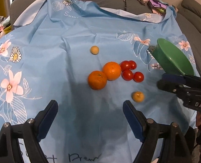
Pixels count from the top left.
Prompt: What is the direct line distance between pixel (74, 60) and pixel (171, 83)?
[A] 9.3 inches
[B] 18.0 inches
Response: A

Prompt: what depth is the blue flowered cloth seen at (44, 61) at
[A] 17.7 inches
[B] 8.4 inches
Response: B

Prompt: Which sits further from the lens, pixel (168, 93) or pixel (126, 57)?
[A] pixel (126, 57)
[B] pixel (168, 93)
Response: A

Prompt: Ranking pixel (96, 40) and pixel (171, 83) by distance from the camera, which comes out farther?
[A] pixel (96, 40)
[B] pixel (171, 83)
Response: A

Prompt: Which has the larger depth value, pixel (106, 12) or pixel (74, 60)?
[A] pixel (74, 60)
[B] pixel (106, 12)
Response: B

Prompt: Less than 3.4 inches between the lens and pixel (107, 110)?
[A] No
[B] Yes
Response: A

